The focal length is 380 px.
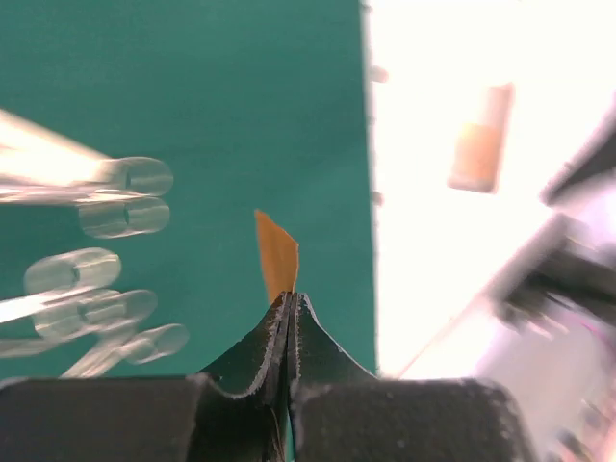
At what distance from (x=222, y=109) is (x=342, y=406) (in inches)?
9.69

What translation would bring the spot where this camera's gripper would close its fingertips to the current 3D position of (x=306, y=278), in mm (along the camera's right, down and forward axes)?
(2, 13, 168)

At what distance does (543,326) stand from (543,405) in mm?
174

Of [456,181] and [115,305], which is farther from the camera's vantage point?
[456,181]

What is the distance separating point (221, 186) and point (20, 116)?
0.114m

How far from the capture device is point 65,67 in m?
0.199

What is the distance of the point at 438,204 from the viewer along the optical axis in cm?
39.1

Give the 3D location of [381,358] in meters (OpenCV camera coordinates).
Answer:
(0.071, 0.131, 0.394)

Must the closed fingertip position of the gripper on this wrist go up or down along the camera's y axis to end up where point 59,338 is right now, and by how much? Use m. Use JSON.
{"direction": "down", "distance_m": 0.039}

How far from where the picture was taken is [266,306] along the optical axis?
0.985 ft

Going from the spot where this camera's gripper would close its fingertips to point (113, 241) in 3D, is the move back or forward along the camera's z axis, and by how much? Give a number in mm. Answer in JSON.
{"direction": "forward", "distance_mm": 81}

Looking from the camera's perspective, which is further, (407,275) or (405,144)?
(407,275)

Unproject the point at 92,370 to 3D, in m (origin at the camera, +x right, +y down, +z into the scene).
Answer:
(-0.146, 0.090, 0.245)

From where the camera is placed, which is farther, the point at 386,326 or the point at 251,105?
the point at 386,326

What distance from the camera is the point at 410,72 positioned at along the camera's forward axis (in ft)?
1.090

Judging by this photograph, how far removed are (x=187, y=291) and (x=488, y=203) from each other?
13.85 inches

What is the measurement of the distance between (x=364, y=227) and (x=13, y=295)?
0.254m

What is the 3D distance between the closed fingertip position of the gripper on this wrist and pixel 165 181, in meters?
0.138

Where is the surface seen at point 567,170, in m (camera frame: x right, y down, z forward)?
(0.149, -0.037, 0.219)

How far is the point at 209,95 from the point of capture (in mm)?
242

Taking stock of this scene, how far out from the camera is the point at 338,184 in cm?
31.4

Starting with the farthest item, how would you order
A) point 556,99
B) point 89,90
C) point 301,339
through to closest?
1. point 556,99
2. point 89,90
3. point 301,339

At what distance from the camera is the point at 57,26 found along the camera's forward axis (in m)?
0.193

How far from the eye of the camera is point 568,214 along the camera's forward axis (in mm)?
557

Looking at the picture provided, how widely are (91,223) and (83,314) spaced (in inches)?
2.24

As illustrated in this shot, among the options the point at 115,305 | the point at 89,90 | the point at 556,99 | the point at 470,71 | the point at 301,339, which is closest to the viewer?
the point at 301,339

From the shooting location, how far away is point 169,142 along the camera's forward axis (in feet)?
0.772
